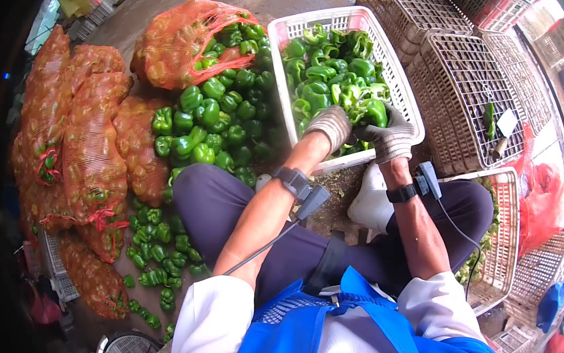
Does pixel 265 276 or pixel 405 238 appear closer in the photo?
pixel 405 238

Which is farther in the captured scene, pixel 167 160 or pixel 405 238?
pixel 167 160

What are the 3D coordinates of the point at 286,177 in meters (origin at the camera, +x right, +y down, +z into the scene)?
(0.007, 0.002, 0.320)

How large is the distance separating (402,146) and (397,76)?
33.0 cm

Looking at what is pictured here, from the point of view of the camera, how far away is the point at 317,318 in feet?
0.56

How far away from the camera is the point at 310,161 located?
1.073ft

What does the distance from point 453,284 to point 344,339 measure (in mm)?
213

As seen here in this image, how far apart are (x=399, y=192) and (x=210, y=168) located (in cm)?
32.1

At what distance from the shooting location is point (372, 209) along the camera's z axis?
0.54 m

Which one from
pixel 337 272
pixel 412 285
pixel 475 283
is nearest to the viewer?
pixel 412 285

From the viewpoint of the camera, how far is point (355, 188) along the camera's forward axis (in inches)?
29.11

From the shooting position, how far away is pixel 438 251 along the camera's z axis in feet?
0.86

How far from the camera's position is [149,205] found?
792 millimetres

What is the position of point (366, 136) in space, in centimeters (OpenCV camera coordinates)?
(13.6, -6.6, 32.0)

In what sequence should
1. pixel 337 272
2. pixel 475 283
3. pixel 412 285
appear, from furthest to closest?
pixel 475 283, pixel 337 272, pixel 412 285

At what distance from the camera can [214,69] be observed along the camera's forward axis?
2.047ft

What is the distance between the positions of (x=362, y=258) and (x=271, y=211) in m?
0.20

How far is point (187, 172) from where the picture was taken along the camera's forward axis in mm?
331

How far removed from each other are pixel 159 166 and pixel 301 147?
0.66 m

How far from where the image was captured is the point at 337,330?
0.18 m

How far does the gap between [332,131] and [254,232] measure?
0.20 meters

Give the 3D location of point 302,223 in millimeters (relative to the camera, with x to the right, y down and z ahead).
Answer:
(71, 166, 737)

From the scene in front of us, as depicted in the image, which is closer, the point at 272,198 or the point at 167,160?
the point at 272,198
